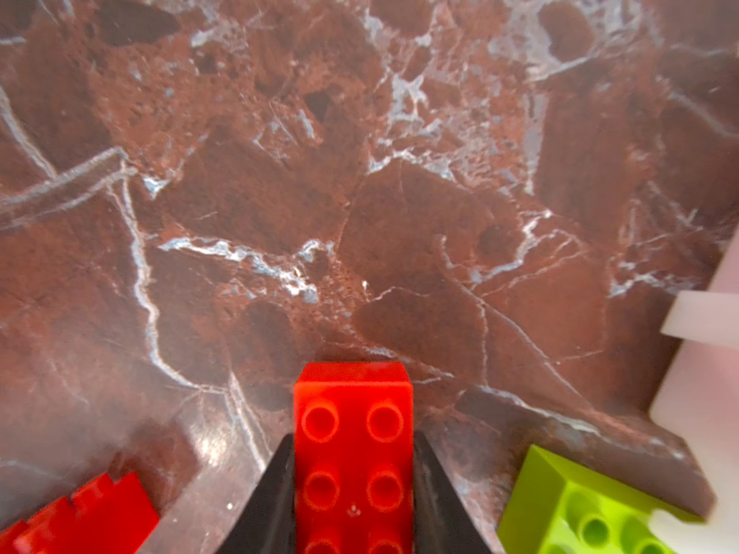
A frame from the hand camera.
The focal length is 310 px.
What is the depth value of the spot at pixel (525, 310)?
10.7 cm
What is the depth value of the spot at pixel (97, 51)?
10.0 cm
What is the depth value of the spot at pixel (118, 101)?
10.0 cm
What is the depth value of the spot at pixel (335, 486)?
8.2 cm
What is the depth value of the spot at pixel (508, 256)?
10.6 cm
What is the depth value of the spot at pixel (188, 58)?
10.1 cm
